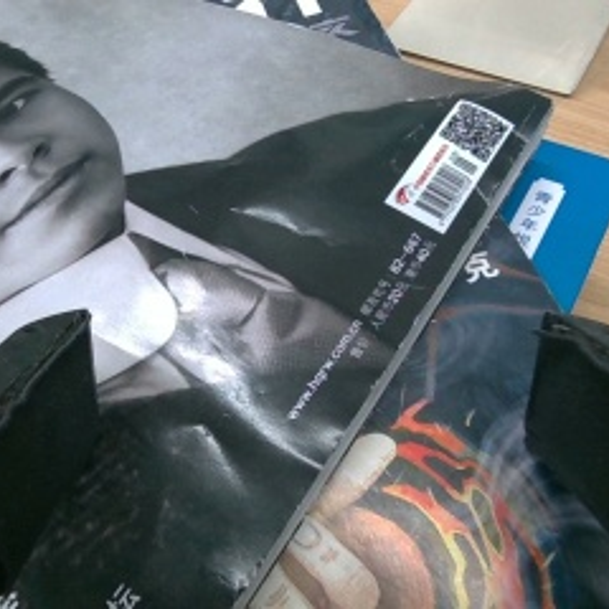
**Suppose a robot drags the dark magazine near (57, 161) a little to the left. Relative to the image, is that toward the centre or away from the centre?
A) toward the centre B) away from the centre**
B

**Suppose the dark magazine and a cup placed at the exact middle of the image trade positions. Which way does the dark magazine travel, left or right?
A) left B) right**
B

